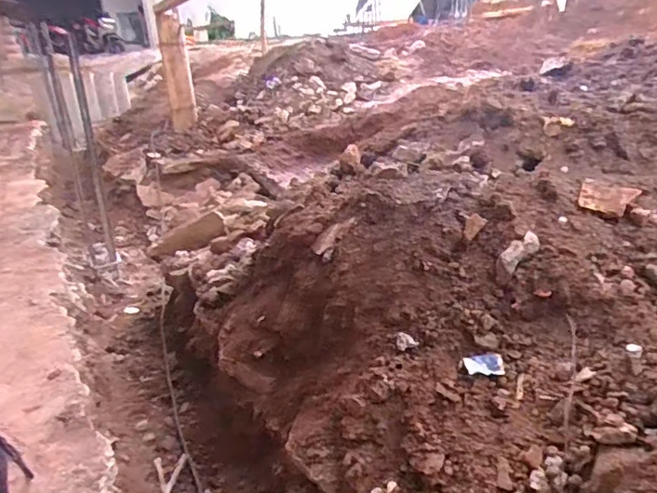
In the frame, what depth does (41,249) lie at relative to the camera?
1870 mm

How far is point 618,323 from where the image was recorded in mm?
796

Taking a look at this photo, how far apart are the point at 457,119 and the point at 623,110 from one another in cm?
31.9

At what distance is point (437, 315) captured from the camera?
0.895 m

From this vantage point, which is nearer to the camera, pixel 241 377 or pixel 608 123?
pixel 608 123

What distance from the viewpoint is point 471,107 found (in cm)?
116.7

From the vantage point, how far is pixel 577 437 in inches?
28.73

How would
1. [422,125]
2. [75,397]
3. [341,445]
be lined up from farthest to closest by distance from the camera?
[422,125] > [75,397] > [341,445]

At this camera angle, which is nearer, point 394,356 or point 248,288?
point 394,356

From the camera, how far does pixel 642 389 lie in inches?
28.61

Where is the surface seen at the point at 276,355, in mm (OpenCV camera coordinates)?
(-109, 230, 1128)

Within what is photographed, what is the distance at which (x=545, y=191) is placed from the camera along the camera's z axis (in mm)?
961

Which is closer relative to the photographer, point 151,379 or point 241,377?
point 241,377

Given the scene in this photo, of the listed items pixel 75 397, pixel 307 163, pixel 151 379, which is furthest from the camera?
pixel 307 163

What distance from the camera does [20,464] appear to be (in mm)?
910

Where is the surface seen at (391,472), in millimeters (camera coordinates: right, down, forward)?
(94, 337, 799)

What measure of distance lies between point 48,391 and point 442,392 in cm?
82.9

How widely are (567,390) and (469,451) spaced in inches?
6.60

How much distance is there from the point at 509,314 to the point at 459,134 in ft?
1.432

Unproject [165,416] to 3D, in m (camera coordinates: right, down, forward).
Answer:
(-0.441, 0.459, 1.447)

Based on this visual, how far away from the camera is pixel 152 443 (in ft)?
4.388

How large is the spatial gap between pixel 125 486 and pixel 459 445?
71.7 cm

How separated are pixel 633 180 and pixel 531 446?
50.0 centimetres
